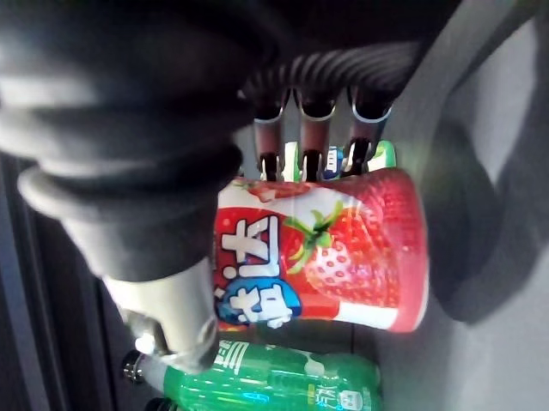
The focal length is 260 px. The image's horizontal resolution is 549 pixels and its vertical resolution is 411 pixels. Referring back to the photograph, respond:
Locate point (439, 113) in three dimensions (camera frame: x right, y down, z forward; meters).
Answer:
(0.081, -0.045, 0.130)

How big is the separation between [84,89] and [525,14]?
0.361 feet

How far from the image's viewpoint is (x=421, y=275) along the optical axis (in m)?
0.09

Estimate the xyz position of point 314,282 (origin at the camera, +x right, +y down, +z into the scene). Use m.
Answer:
(0.015, 0.028, 0.094)

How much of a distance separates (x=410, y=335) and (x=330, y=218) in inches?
5.06

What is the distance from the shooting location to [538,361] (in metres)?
0.07

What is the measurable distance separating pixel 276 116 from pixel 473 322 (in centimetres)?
11.3

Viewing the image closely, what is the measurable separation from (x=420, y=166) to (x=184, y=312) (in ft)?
0.49

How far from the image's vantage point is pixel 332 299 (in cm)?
9.4

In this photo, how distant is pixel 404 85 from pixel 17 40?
95 millimetres

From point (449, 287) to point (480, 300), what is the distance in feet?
0.08

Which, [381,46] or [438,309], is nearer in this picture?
[381,46]

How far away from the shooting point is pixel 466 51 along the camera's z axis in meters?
0.10

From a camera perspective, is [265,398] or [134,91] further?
[265,398]

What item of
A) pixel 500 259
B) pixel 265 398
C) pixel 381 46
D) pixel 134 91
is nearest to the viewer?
pixel 134 91

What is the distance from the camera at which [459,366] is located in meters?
0.11

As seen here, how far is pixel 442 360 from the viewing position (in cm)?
12.3

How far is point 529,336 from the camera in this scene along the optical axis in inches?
2.75

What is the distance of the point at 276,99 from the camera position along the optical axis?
102 millimetres

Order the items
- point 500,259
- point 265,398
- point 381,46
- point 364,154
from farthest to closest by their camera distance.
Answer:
1. point 265,398
2. point 364,154
3. point 500,259
4. point 381,46

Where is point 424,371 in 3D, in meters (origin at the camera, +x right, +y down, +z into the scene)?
(0.084, 0.093, 0.143)

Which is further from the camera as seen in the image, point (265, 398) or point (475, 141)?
point (265, 398)

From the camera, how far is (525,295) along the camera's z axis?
0.238 ft
